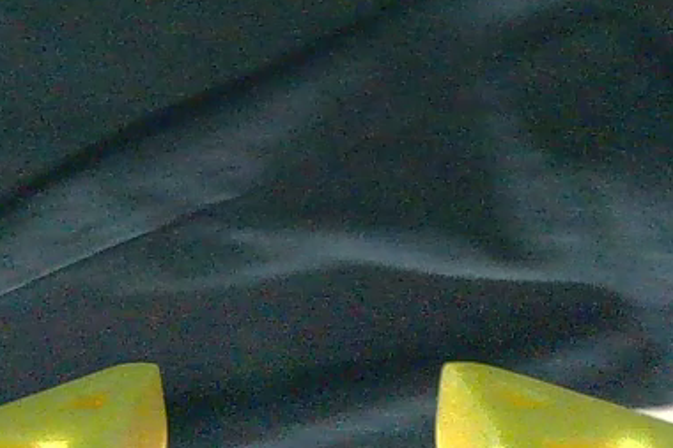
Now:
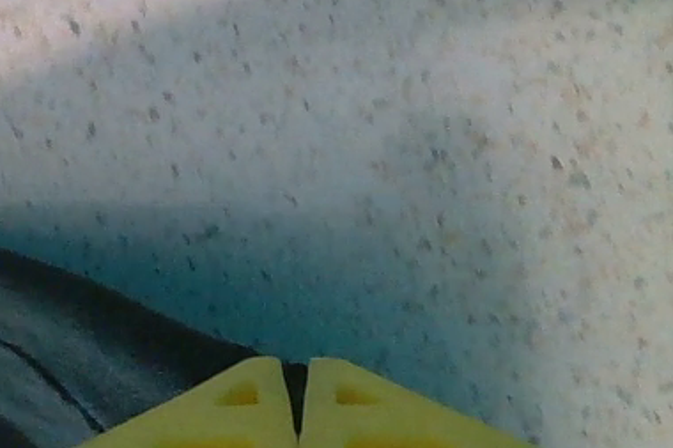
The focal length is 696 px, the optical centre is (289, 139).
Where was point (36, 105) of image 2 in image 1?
out of view
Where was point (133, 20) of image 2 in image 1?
out of view
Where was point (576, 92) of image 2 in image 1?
out of view
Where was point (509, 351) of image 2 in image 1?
out of view
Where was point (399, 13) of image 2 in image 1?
out of view
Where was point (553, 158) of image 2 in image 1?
out of view
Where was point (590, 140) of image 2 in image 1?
out of view
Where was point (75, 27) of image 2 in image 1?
out of view
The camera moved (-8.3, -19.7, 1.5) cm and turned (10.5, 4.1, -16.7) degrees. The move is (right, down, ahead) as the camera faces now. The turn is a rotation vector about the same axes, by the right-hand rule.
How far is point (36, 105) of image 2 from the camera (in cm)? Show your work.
In image 1: out of view, so can't triangulate
Estimated depth ~ 20.9 cm
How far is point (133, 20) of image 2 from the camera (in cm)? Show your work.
In image 1: out of view, so can't triangulate
Estimated depth ~ 20.4 cm
